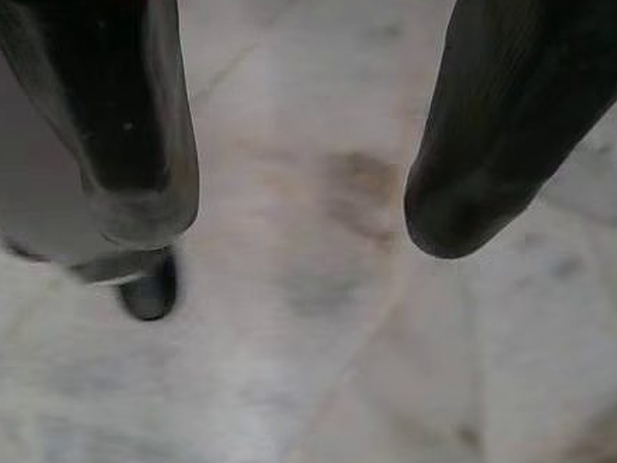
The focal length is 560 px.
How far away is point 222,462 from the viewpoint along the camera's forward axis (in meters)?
0.562

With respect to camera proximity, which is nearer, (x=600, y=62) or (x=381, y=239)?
(x=600, y=62)

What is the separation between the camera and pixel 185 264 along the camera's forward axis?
0.592 m

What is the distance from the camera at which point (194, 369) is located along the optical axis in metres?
0.574

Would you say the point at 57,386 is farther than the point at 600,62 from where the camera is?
Yes

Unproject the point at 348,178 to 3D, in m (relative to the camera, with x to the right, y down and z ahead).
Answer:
(0.043, -0.060, 0.638)

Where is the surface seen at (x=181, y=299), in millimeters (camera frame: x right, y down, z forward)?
(-136, 73, 585)

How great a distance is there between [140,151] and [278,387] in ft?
1.799

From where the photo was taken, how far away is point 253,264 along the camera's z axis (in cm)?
60.4

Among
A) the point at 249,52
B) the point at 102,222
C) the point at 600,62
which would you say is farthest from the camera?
the point at 249,52

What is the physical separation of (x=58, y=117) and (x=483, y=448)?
0.639m

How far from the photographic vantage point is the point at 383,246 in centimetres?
62.9

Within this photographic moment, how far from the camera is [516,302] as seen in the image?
2.103 ft

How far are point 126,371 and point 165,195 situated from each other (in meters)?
0.536

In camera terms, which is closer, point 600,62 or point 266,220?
point 600,62

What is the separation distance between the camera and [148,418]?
1.831 feet

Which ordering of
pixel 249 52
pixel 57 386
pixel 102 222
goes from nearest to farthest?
1. pixel 102 222
2. pixel 57 386
3. pixel 249 52

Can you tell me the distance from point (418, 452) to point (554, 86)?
596mm

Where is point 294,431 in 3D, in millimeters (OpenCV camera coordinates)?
(-15, 208, 579)

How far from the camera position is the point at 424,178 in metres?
0.098

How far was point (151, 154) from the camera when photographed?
0.215 feet

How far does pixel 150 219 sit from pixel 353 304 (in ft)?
1.771

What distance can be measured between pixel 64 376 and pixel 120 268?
0.248 meters
